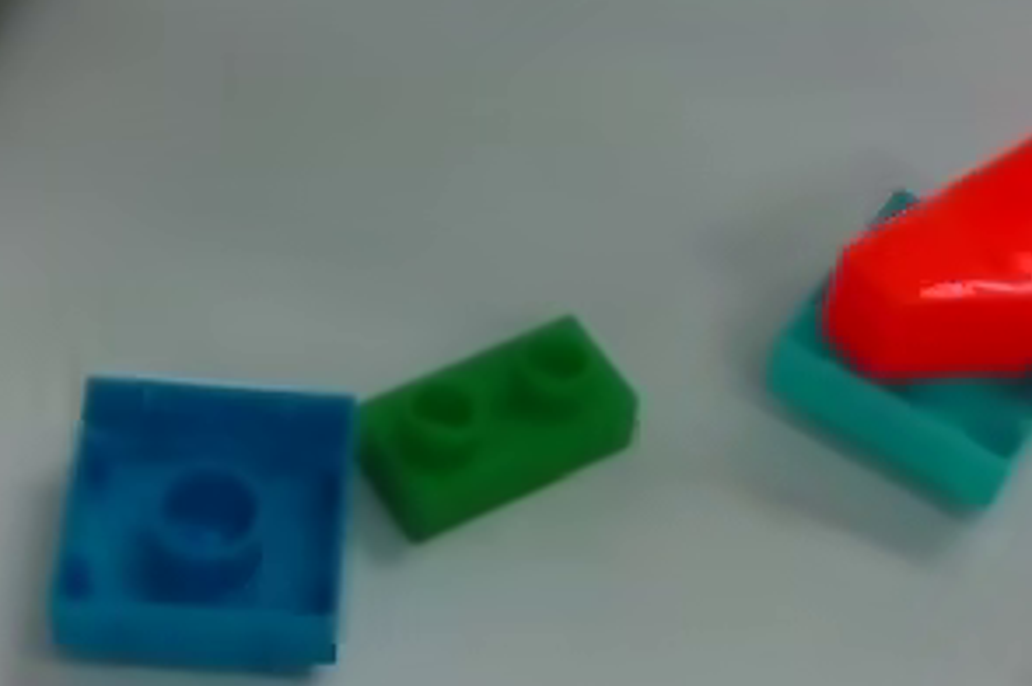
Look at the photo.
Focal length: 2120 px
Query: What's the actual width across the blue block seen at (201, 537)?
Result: 3.2 cm
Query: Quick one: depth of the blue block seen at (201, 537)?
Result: 23.9 cm
